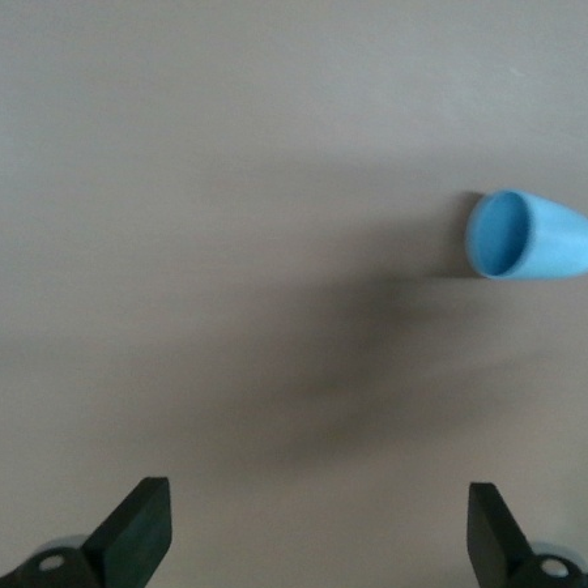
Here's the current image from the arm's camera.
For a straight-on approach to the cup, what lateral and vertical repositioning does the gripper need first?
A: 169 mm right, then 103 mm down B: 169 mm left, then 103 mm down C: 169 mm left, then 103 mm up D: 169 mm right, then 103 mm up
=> D
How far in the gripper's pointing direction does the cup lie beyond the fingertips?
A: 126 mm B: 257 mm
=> B
